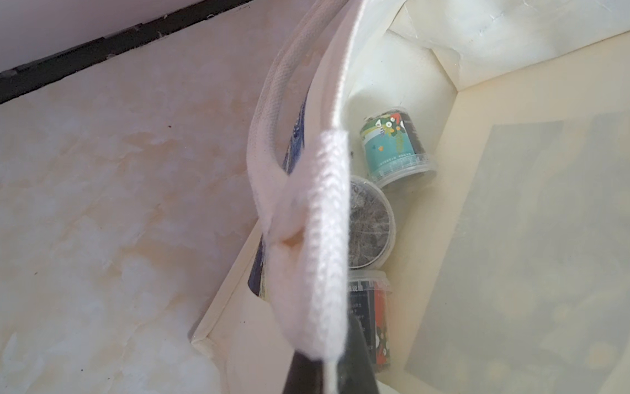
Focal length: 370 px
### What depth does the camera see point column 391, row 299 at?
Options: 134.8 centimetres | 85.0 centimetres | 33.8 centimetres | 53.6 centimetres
33.8 centimetres

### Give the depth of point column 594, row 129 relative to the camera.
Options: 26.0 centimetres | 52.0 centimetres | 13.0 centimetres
26.0 centimetres

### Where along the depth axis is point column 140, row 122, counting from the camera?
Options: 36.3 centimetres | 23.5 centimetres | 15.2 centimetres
36.3 centimetres

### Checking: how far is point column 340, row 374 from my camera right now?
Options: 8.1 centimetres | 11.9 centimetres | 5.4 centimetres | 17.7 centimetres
8.1 centimetres

